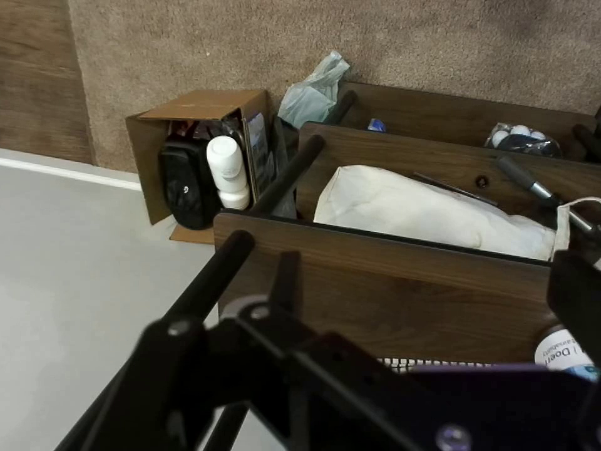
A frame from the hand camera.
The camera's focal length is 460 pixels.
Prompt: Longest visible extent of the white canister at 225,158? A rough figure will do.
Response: around 13 cm

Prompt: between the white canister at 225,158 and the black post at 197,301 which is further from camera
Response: the white canister

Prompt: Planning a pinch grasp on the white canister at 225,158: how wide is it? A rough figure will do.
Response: around 7 cm

